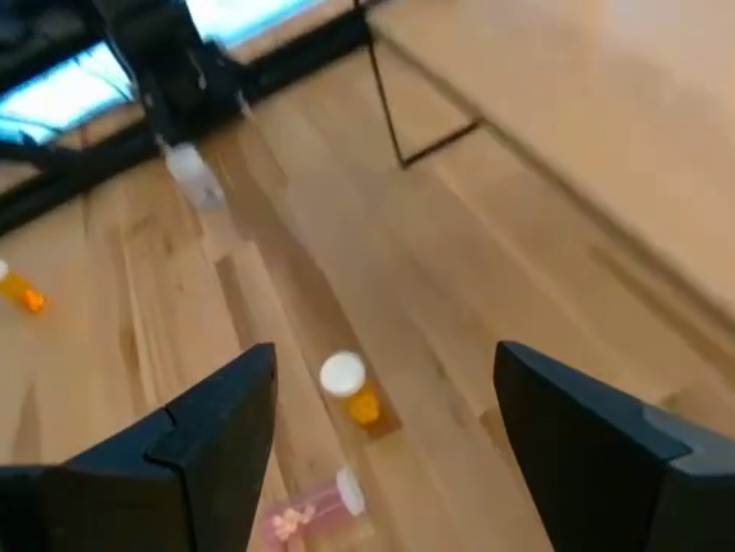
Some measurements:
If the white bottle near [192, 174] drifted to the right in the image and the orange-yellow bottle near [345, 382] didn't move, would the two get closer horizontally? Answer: yes
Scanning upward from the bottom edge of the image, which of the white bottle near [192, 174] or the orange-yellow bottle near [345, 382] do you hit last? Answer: the white bottle
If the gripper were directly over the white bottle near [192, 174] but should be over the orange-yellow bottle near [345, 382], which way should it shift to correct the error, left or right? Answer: right
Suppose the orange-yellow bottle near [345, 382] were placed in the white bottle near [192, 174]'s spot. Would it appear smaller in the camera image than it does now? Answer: yes
